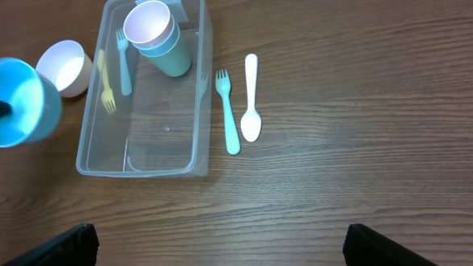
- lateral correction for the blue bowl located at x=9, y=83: Left.
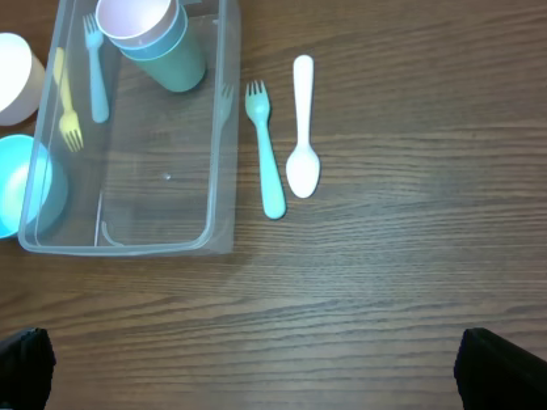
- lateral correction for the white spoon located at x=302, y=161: Right.
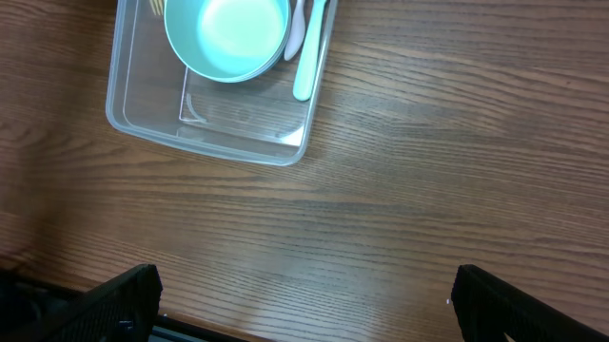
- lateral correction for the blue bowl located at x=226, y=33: Left.
